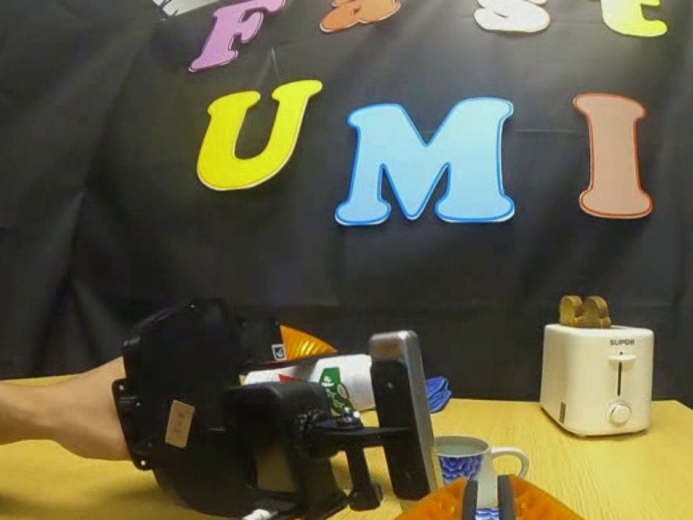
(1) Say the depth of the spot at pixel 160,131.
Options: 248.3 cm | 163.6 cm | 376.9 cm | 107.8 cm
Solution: 107.8 cm
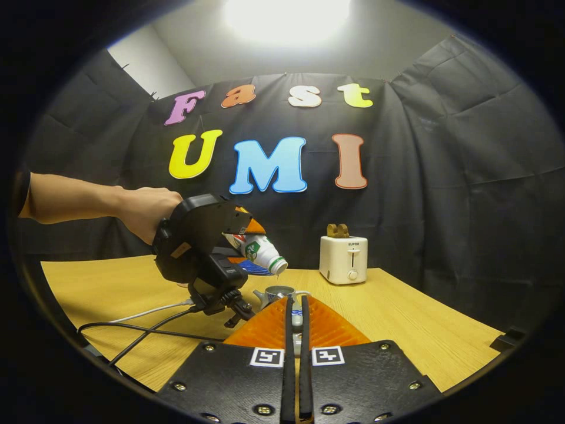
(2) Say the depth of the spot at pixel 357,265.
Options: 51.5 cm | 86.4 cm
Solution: 51.5 cm
